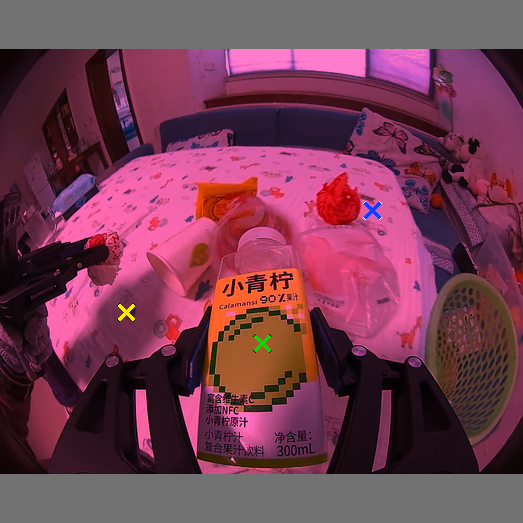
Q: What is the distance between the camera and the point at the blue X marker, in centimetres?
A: 31.4 cm
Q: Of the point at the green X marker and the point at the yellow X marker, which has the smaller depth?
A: The point at the green X marker
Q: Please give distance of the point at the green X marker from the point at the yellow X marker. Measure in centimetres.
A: 23.1 cm
